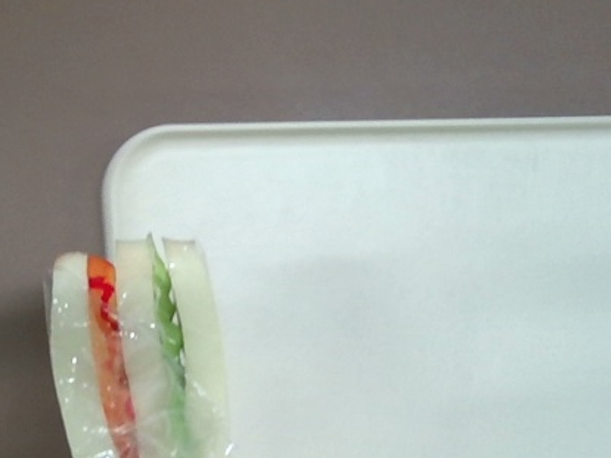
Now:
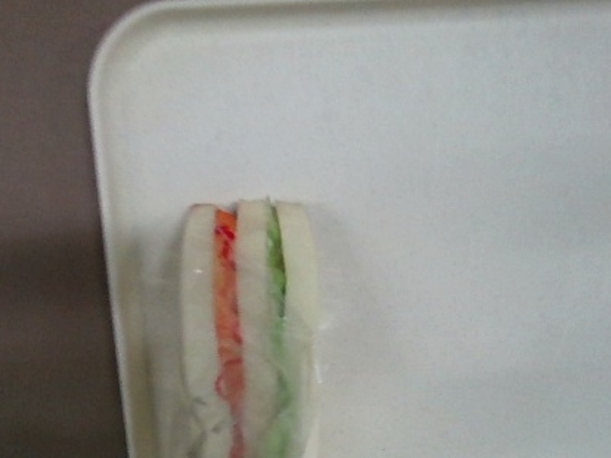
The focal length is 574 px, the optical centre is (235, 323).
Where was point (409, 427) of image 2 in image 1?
[356, 456]
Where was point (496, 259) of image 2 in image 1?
[420, 320]
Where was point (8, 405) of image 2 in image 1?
[25, 438]
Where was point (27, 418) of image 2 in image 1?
[40, 449]
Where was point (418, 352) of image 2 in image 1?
[362, 394]
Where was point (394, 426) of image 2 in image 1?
[344, 455]
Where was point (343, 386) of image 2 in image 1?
[302, 421]
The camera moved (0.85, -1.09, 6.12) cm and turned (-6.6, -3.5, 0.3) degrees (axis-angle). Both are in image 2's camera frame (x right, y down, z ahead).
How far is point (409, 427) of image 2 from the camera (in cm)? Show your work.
In image 1: (356, 456)
Lens distortion: small
Corrected for the turn = (356, 456) rotated by (6.6, 3.5, -0.3) degrees = (391, 389)
Shift in y = 389 - 427 = -38 px
Pixels from centre = 389 - 323 = 66 px
Depth = (focal length * move down - pixels from centre * move ahead) / shift = (574 * (-1.09) - 66 * 6.12) / (-38) = (-625.66 - 403.92) / (-38) = -1029.58 / (-38) = 27.1 cm
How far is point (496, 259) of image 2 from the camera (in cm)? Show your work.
In image 1: (420, 320)
Lens distortion: small
Corrected for the turn = (420, 320) rotated by (6.6, 3.5, -0.3) degrees = (461, 252)
Shift in x = 461 - 496 = -35 px
Pixels from centre = 461 - 235 = 226 px
Depth = (focal length * move right - pixels from centre * move ahead) / shift = (574 * 0.85 - 226 * 6.12) / (-35) = (487.9 - 1383.12) / (-35) = -895.22 / (-35) = 25.6 cm
